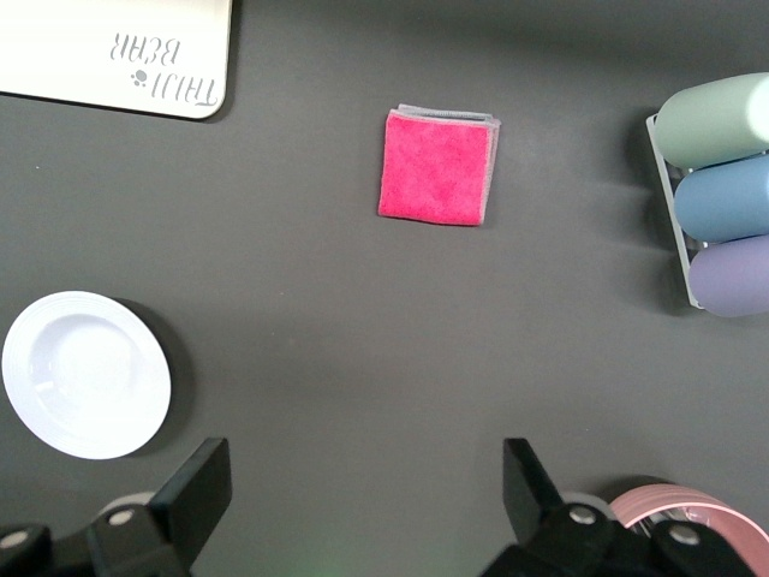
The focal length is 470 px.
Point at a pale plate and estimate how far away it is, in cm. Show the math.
Location: (84, 375)
Edge pixels: (22, 311), (149, 439)
Size in pixels = √((149 - 22)² + (439 - 311)²) = 180 px
Actual size ≈ 22.5 cm
Distance = focal length × actual size / size in pixels = 470 × 22.5 / 180 = 58.8 cm
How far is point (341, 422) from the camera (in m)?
0.593
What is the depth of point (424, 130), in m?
0.513
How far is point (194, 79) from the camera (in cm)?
53.6
